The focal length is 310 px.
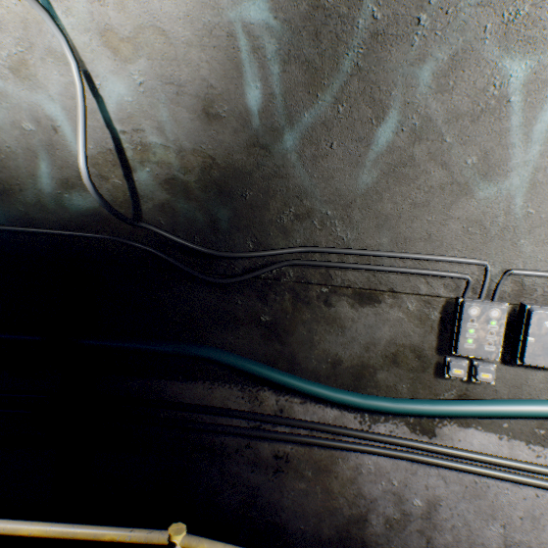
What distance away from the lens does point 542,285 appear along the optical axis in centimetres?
201

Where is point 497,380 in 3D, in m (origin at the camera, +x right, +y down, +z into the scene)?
(1.61, 0.77, 2.18)

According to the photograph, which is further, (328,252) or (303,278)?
(303,278)

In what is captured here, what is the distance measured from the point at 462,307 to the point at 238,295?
162 centimetres

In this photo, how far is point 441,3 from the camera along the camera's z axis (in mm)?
1366

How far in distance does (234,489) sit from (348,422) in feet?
3.66

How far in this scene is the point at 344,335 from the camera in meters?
2.42

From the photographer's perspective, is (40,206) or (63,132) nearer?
(63,132)

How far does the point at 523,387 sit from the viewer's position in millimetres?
2136

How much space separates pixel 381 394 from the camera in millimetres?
2388

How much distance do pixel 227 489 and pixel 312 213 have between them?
2347mm

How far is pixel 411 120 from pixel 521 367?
1.84m

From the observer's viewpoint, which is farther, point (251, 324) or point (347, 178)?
point (251, 324)

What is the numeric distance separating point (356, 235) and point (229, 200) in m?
0.94

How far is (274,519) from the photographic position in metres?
2.57

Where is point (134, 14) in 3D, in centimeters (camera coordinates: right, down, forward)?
(-70, -131, 162)

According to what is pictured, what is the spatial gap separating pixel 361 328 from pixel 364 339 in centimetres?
9

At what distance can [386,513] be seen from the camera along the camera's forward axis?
7.83ft

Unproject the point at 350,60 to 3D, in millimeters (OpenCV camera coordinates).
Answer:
(401, -1113, 1621)

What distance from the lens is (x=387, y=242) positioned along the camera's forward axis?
219 centimetres

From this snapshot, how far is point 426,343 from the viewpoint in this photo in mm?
2291
